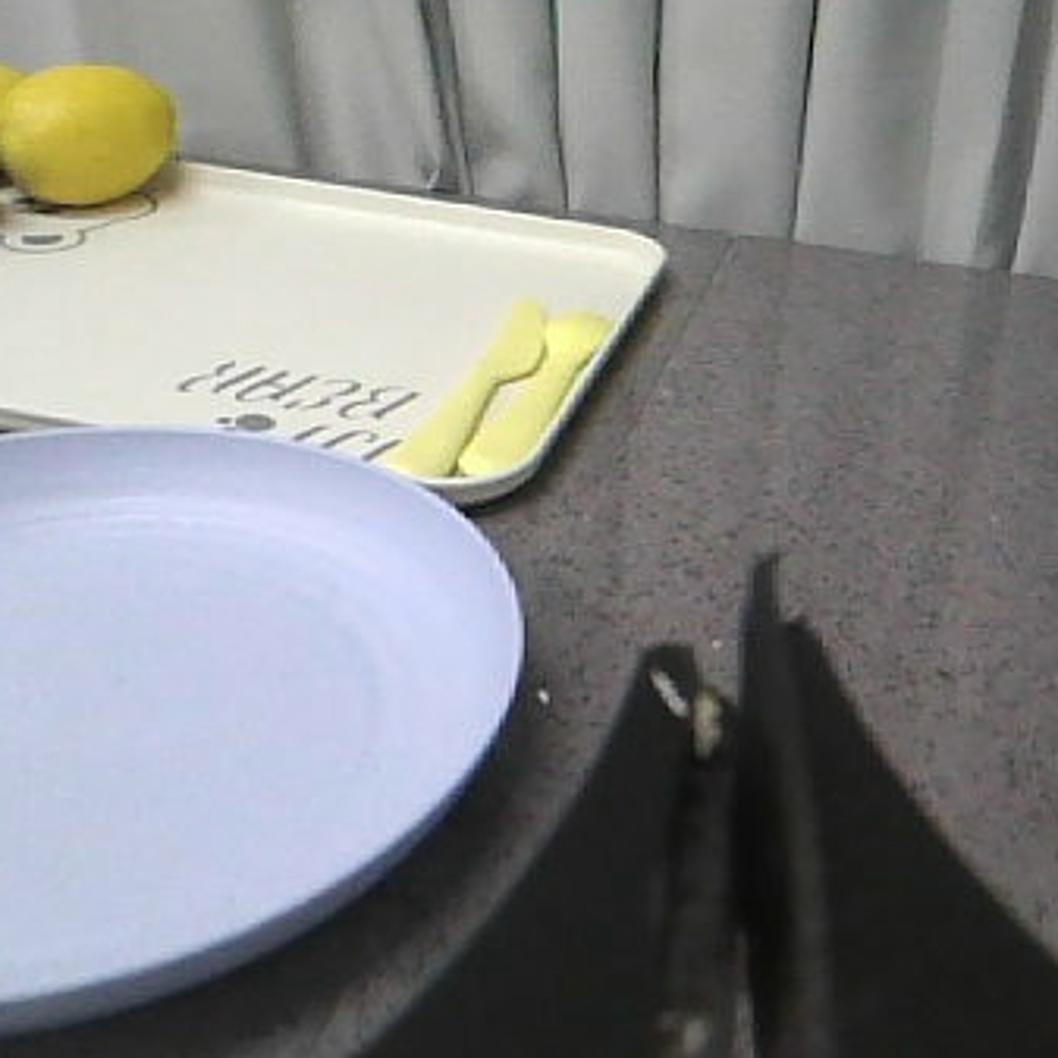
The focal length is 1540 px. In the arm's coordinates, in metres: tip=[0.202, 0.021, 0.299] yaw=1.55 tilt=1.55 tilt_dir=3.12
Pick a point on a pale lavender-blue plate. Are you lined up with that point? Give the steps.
Pale lavender-blue plate: at (39, 717)
Where the gripper would land if lowered straight down: below the picture
Offset right in the picture ≈ -0.167 m
Offset up in the picture ≈ 0.237 m
Picture right, in the arm's axes = (cos(yaw), sin(yaw)) = (cos(1.55), sin(1.55)) = (0.021, 1.000)
Picture up, in the arm's axes = (-sin(yaw), cos(yaw)) = (-1.000, 0.021)
Move = offset right × picture right + offset up × picture up = -0.167 × (0.021, 1.000) + 0.237 × (-1.000, 0.021) = (-0.241, -0.162) m
Goal = tip + move = (0.202, 0.021) + (-0.241, -0.162) = (-0.039, -0.141) m
Length of the move = √((-0.241)² + (-0.162)²) = 0.290 m
Lined up (within 0.02 m)? 0.290 ≥ 0.02, so no
